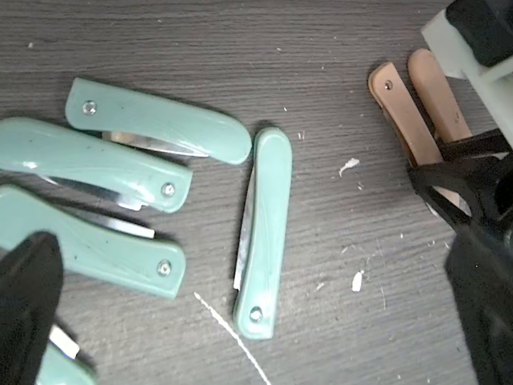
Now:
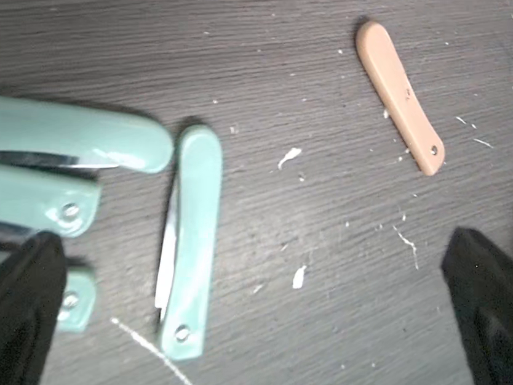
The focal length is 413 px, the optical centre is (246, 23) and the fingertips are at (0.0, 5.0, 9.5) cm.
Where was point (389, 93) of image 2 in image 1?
[441, 115]
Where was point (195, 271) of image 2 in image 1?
[268, 259]
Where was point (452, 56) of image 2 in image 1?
[496, 87]
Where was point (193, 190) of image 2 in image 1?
[267, 184]
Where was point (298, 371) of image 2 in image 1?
[357, 373]
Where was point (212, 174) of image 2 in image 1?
[283, 172]
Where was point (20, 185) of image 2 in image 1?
[131, 162]
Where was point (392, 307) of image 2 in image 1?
[445, 324]
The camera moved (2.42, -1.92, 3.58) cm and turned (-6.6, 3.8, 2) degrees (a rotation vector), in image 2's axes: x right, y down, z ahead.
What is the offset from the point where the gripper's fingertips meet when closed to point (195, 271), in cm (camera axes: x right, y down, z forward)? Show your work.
Same point in image 1: (268, 259)
Lens distortion: small
Corrected for the turn = (268, 259) rotated by (6.6, -3.8, -2) degrees = (247, 199)
Parallax in y = 199 - 271 = -72 px
Pixels from centre = 199 - 23 = 176 px
Depth = (focal length · move down - pixels from centre · move ahead) / parallax = (413 · (-1.92) - 176 · 3.58) / (-72) = (-792.96 - 630.08) / (-72) = -1423.04 / (-72) = 19.8 cm
Right of the camera ≈ -2.4 cm
Down from the camera ≈ 11.2 cm
From the fingertips = (right, down, depth) - fingertips = (-2.4, 11.2, 19.8) - (0.0, 5.0, 9.5) = (-2.4, 6.2, 10.3) cm
Between the fingers? no
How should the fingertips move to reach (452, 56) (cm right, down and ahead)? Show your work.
Same point in image 1: (496, 87)
Lens distortion: small, but non-square pixels can throw off triangulation
Depth ≈ 29.1 cm
Right of the camera = (x - centre x) · depth / focal length = (452 - 246) · 29.1 / 413 = 14.5 cm
Down from the camera = (y - centre y) · depth / focal length = (56 - 23) · 29.1 / 413 = 2.3 cm
From the fingertips = (right, down, depth) - fingertips = (14.5, 2.3, 29.1) - (0.0, 5.0, 9.5) = (14.5, -2.7, 19.6) cm
Between the fingers? no
